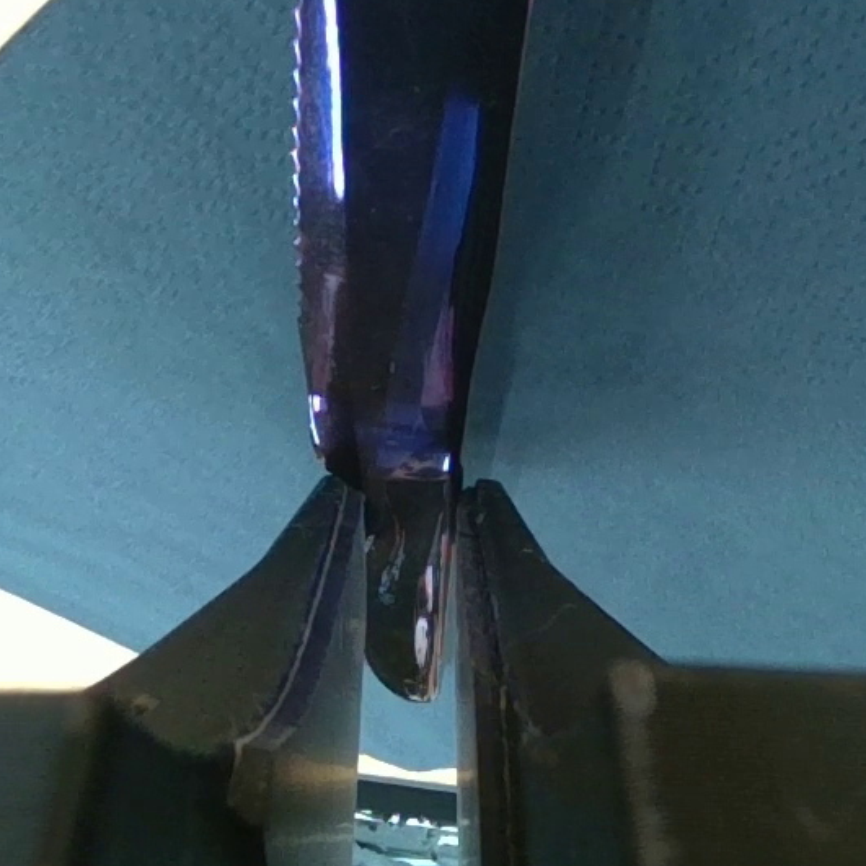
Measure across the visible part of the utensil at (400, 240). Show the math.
Real size: about 1.9 cm
Edge pixels: (300, 233), (492, 248)
Size in the image = sqrt((492 - 300)^2 + (248 - 233)^2) = 193 px
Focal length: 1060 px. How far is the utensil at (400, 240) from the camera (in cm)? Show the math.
Depth = focal length * real size / size in the image = 1060 * 1.9 / 193 = 10.4 cm
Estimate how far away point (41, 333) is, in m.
0.146
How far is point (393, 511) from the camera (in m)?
0.132
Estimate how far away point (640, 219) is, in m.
0.115
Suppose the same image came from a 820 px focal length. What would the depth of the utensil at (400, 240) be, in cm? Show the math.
Depth = focal length * real size / size in the image = 820 * 1.9 / 193 = 8.1 cm
